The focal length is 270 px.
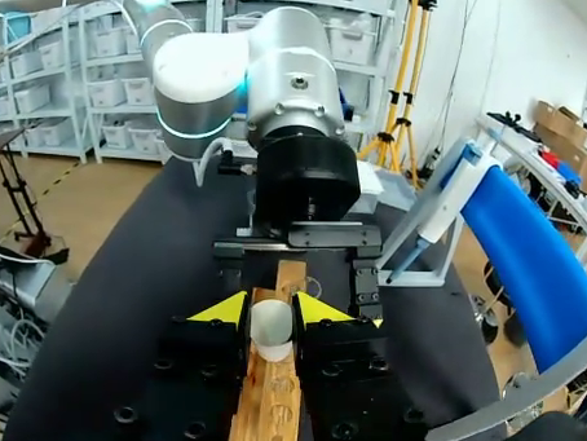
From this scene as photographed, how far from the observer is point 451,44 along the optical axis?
5.730 ft

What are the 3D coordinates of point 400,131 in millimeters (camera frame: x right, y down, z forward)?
(817, -655, 1874)

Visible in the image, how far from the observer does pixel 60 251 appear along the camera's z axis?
3.906 ft

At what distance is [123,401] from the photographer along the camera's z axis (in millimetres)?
234

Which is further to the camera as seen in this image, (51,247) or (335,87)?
(51,247)

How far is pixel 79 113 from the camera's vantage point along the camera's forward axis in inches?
71.26

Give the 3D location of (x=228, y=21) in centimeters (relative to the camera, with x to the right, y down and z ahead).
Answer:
(-37.7, -119.6, 129.1)

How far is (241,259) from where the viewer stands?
0.205 metres

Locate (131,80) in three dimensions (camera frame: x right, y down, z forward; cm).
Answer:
(-119.8, -102.1, 156.6)

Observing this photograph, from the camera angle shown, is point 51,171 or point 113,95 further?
point 51,171

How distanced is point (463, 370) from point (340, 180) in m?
0.385

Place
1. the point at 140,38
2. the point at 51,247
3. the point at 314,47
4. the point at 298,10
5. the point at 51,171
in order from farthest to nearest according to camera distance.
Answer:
the point at 51,171
the point at 51,247
the point at 140,38
the point at 298,10
the point at 314,47

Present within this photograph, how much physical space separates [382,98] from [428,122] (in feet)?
2.982

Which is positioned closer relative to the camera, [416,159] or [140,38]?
[140,38]

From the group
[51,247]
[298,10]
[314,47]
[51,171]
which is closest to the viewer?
[314,47]

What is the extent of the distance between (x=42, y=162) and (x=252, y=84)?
315.4 cm

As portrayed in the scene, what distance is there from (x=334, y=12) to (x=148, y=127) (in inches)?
67.02

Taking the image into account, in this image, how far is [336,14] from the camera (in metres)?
1.550

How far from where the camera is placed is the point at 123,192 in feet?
5.727

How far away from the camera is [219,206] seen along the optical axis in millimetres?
564

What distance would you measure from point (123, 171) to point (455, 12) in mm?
3250

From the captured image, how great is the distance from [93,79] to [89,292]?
2.554 m

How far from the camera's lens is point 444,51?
5.889 feet
